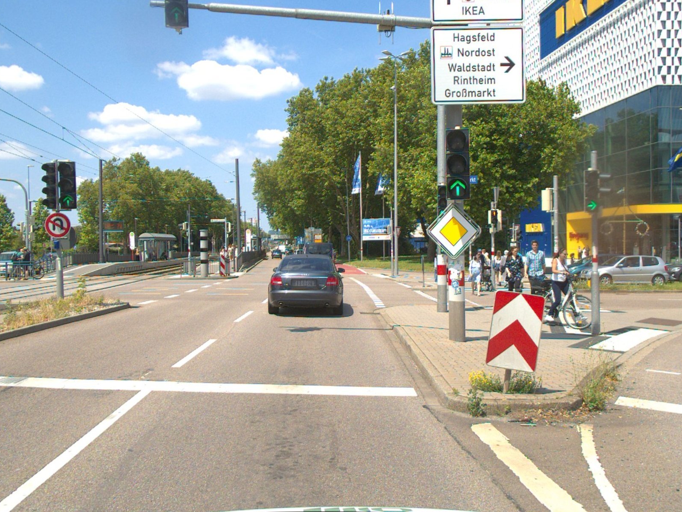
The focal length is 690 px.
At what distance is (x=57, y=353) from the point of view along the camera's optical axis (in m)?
10.0

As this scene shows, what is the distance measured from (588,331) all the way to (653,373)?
16.8ft

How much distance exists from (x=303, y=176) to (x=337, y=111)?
752cm

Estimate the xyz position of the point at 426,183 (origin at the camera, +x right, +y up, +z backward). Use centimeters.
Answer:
(667, 538, -5404)

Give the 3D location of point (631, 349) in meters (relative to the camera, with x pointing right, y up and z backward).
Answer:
(4.92, -1.52, -11.84)

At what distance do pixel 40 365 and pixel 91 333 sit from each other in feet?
11.7

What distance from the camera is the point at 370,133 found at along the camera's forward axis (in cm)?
7200

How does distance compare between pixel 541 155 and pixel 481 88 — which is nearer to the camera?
pixel 481 88

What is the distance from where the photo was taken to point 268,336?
1250cm

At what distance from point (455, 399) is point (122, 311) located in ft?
39.4

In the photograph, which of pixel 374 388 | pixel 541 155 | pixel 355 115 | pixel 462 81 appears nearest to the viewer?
pixel 374 388

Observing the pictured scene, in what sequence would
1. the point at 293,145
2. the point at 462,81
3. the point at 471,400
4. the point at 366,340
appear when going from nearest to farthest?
the point at 471,400, the point at 462,81, the point at 366,340, the point at 293,145

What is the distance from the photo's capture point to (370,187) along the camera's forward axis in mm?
78284

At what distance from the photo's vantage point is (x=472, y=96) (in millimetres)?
11336

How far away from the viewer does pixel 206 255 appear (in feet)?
122

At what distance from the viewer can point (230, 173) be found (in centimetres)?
5924

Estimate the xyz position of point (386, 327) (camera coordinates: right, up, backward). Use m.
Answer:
(0.94, -1.41, -14.39)

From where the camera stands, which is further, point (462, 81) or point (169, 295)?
point (169, 295)

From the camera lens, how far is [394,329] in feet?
45.9

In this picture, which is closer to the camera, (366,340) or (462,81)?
(462,81)

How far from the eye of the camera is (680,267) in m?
35.4

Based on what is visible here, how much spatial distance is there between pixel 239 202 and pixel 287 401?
53192 mm

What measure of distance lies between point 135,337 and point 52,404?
528cm
